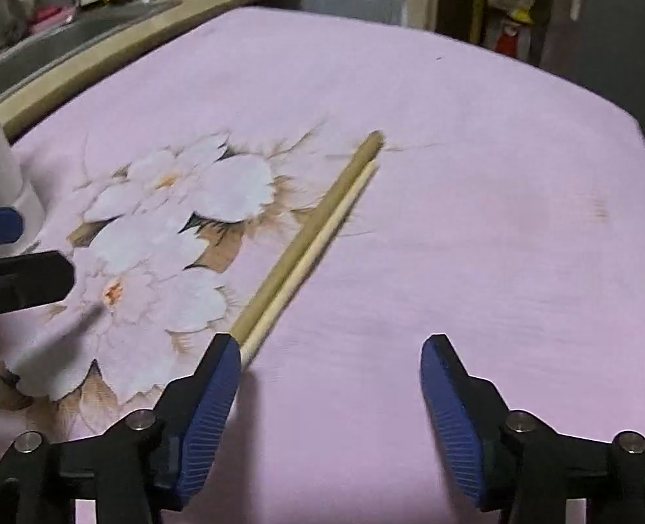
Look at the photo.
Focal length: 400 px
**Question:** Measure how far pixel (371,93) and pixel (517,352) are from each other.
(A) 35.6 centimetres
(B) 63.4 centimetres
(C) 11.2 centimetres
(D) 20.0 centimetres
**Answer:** D

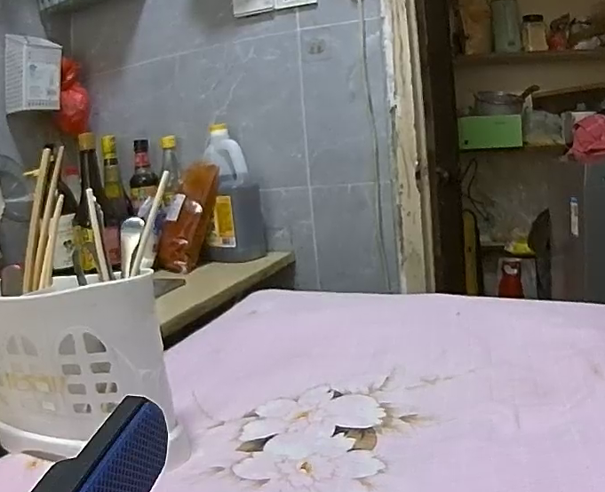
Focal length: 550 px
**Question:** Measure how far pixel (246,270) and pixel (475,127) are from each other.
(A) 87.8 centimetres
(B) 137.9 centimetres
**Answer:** B

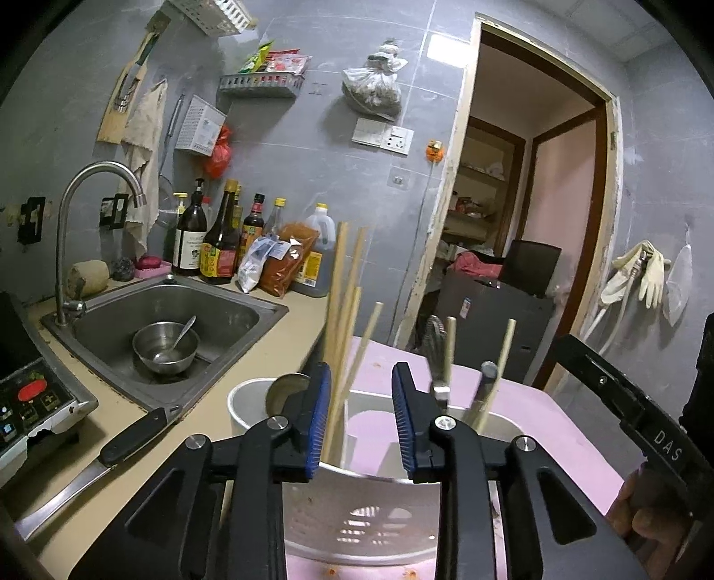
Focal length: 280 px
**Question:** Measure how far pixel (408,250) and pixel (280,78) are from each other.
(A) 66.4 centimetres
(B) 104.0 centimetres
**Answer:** A

